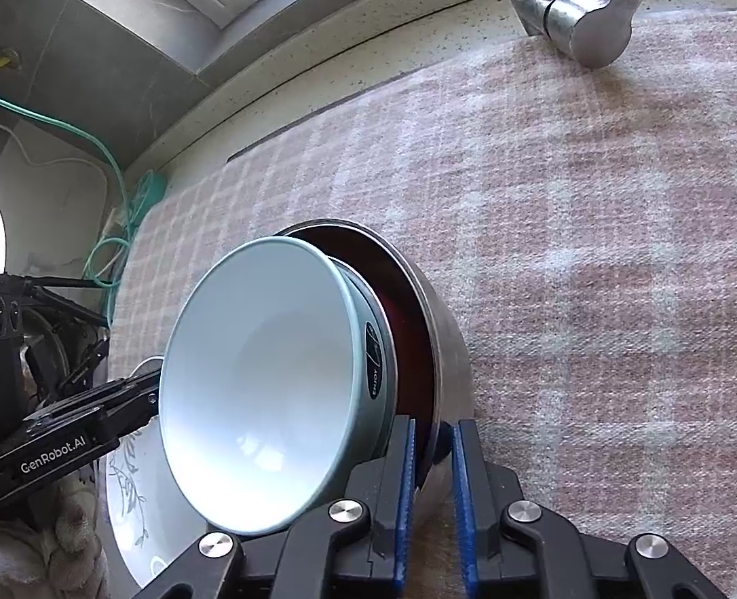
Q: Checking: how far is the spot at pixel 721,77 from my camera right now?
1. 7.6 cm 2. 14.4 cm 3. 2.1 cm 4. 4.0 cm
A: 2
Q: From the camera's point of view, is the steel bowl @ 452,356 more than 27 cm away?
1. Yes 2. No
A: 2
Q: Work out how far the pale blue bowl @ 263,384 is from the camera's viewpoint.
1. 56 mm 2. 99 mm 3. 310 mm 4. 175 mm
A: 4
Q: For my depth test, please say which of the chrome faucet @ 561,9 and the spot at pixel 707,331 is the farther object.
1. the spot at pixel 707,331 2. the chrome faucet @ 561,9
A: 2
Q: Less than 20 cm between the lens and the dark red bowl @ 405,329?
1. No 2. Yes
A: 2
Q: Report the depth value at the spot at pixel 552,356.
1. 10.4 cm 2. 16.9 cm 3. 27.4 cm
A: 2
